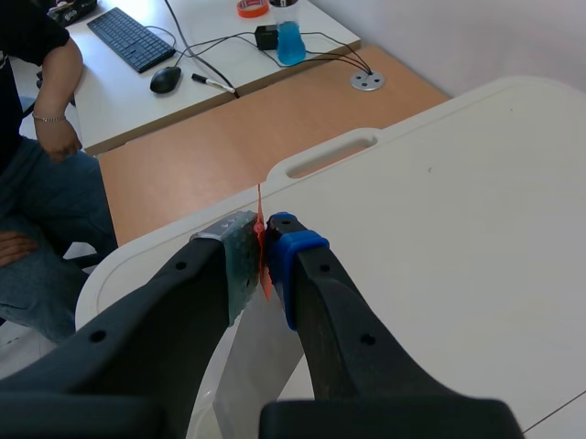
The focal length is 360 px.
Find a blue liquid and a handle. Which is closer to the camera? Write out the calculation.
Blue liquid: pixel (291, 48), depth ≈ 82.0 cm
Handle: pixel (330, 150), depth ≈ 38.1 cm
Depths: 38.1 < 82.0
Closer: handle
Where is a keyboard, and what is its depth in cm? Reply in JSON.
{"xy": [126, 37], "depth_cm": 98.8}
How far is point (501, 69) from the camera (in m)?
0.597
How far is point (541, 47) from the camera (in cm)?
52.0
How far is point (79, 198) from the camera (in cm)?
95.7
